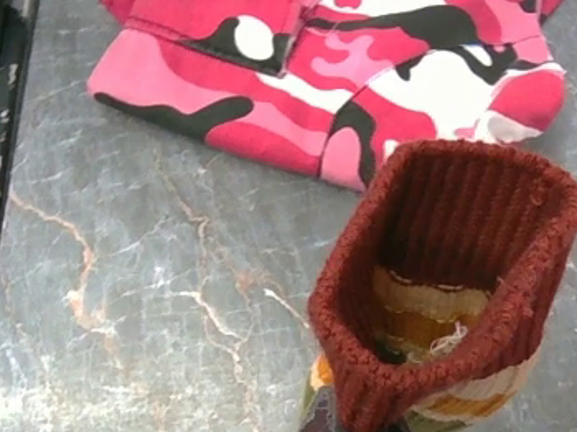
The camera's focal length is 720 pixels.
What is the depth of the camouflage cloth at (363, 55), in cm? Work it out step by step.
True span ≈ 27.4 cm
Edge pixels: (104, 55), (549, 55)
Span in pixels = 549 - 104 = 445 px
Distance = focal length · true span / span in pixels = 720 · 27.4 / 445 = 44.3 cm
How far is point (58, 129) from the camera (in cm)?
42.8
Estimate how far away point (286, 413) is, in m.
0.38
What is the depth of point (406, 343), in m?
0.15
